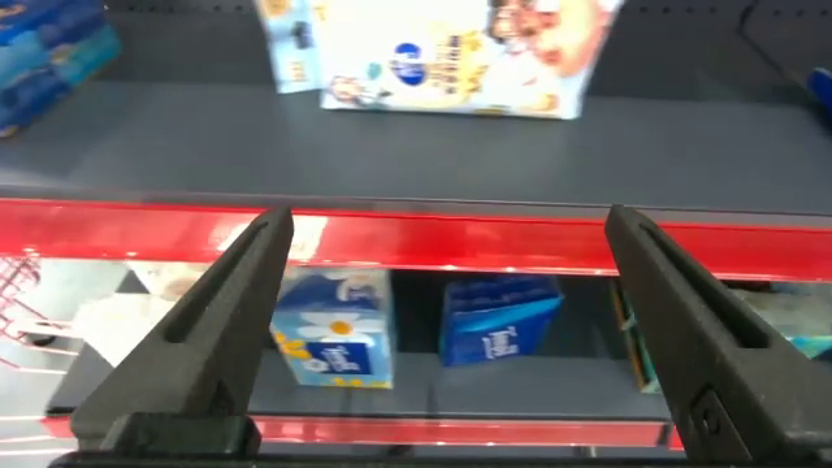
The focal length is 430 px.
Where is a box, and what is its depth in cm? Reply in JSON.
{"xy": [434, 56], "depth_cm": 30.8}
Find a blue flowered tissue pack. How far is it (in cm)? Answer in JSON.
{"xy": [501, 307], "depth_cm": 54.5}
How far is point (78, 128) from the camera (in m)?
0.338
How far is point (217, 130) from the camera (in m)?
0.337
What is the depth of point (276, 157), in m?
0.316
